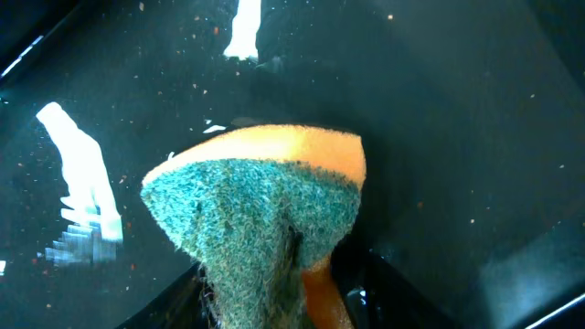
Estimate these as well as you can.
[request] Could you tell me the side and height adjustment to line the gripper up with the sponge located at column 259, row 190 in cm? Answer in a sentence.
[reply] Aligning the claw with the sponge in the gripper frame takes 0.7 cm left and 3.5 cm up.
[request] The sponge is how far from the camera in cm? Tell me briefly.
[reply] The sponge lies at roughly 7.1 cm from the camera.
